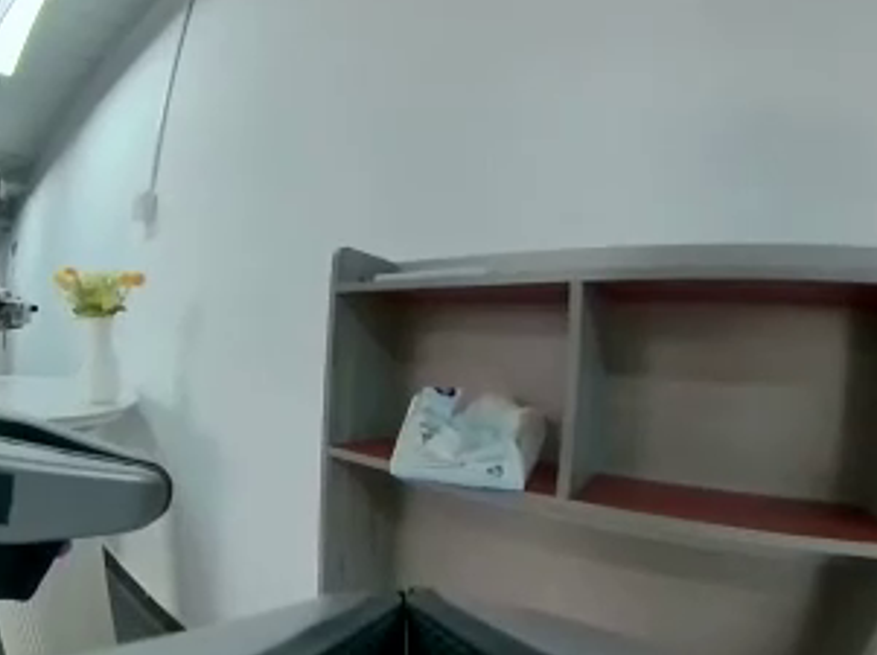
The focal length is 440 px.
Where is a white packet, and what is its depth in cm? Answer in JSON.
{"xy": [464, 438], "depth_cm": 45.4}
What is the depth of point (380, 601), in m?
0.102
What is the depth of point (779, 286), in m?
0.309
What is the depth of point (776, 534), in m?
0.285
